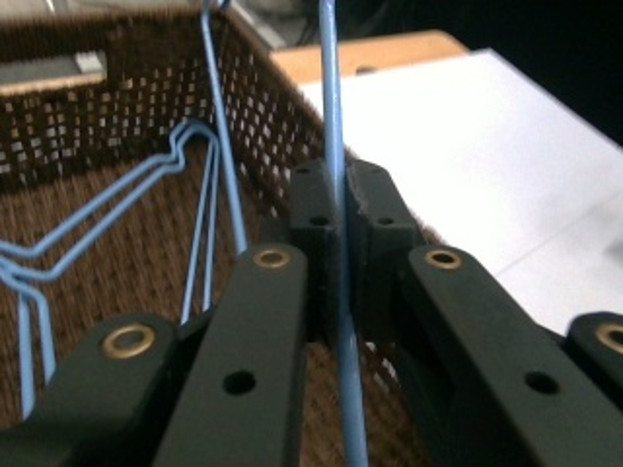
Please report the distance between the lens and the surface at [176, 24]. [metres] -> 0.301 m
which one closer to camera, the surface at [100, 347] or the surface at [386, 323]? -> the surface at [100, 347]
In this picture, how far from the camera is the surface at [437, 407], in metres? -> 0.070 m
